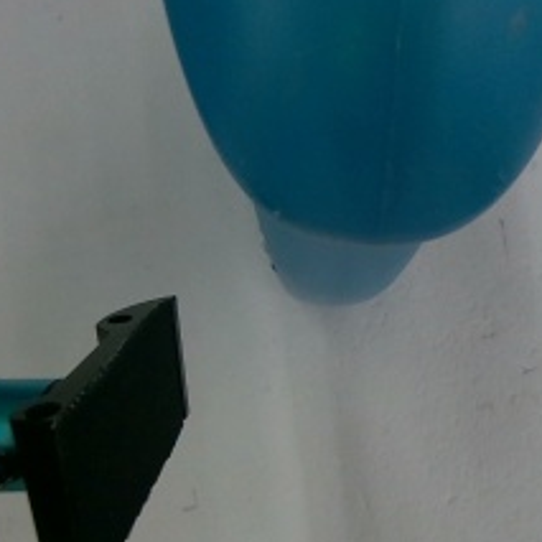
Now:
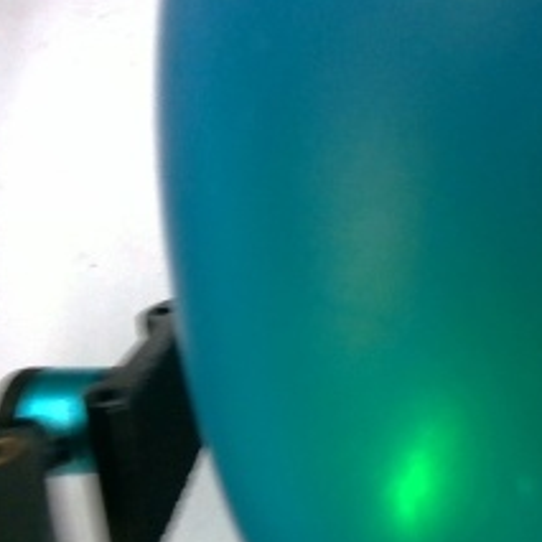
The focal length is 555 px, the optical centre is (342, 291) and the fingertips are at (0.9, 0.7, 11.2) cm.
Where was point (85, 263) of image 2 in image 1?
[50, 16]
